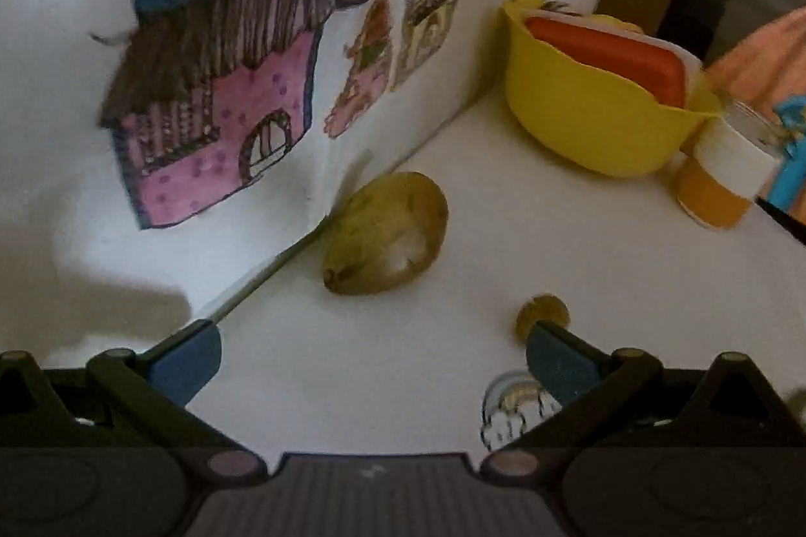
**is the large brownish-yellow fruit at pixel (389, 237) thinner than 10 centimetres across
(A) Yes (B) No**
(A) Yes

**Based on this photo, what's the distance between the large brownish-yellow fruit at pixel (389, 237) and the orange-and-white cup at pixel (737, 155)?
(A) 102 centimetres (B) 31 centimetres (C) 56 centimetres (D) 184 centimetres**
(B) 31 centimetres

